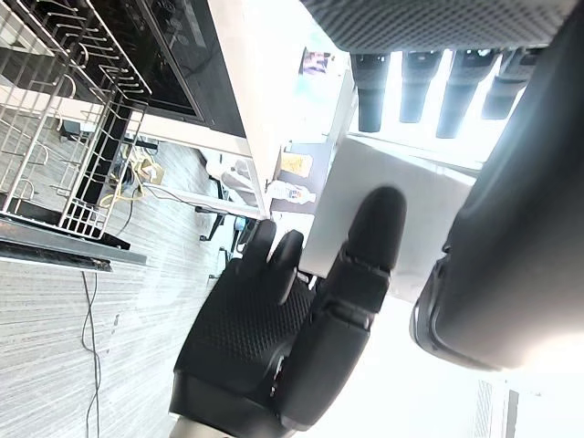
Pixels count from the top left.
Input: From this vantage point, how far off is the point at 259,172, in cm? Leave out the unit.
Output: 77.0
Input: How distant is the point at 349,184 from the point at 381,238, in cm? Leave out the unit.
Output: 3.6
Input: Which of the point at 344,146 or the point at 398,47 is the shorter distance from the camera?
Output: point at 398,47
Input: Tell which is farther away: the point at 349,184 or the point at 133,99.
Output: point at 133,99
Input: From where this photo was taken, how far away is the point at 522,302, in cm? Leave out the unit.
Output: 5.2
